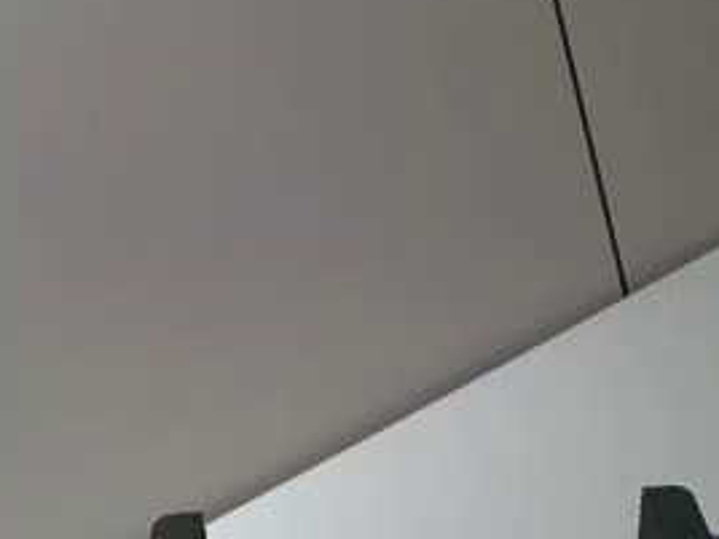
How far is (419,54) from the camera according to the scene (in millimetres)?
568

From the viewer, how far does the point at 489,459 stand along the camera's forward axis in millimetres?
549

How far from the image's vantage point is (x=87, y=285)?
20.39 inches

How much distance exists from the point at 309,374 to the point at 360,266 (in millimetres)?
65

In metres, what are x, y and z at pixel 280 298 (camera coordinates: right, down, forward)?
(-0.042, 0.015, 0.566)

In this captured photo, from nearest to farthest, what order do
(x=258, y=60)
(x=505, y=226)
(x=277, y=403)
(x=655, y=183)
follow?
(x=258, y=60), (x=277, y=403), (x=505, y=226), (x=655, y=183)

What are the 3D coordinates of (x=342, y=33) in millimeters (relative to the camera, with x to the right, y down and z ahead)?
(-9, -124, 547)

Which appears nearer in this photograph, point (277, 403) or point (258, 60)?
point (258, 60)

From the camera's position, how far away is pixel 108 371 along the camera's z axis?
53.2 cm

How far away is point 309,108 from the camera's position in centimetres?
54.8

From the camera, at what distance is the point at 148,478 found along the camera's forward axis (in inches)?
21.87

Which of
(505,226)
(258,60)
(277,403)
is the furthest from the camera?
(505,226)

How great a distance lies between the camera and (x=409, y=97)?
1.876 feet

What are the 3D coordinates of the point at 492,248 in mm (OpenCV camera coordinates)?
(77, -13, 619)

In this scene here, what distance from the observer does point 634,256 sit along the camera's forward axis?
2.193 feet

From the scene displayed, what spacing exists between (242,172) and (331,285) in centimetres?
8.2

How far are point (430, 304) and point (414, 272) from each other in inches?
0.90

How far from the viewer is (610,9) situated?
618 millimetres

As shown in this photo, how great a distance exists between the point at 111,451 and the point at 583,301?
29.7 cm

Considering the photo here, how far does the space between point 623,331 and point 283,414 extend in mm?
207

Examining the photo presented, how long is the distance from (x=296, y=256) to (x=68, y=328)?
0.402 feet
